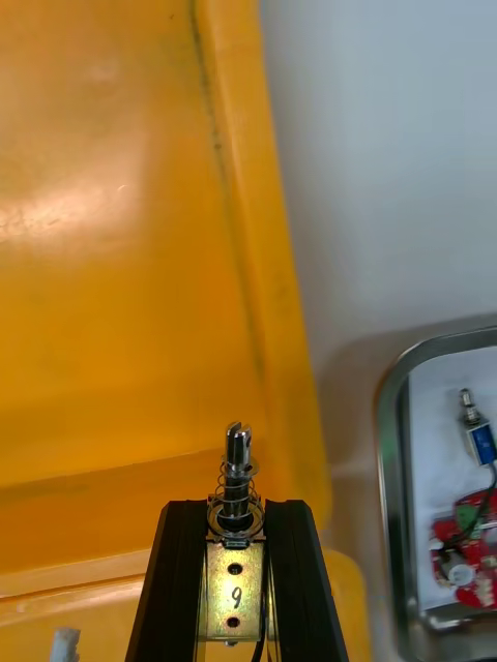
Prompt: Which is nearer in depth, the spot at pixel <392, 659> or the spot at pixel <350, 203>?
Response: the spot at pixel <350, 203>

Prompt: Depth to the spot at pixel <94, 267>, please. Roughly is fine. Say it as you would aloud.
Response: two hundred nineteen millimetres

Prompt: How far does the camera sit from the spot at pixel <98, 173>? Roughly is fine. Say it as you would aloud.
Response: two hundred five millimetres

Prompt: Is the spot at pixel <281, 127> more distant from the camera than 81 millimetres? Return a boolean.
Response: true

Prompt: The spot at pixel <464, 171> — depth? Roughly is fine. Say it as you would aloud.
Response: two hundred twelve millimetres

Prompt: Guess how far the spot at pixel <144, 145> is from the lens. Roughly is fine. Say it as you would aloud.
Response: two hundred two millimetres

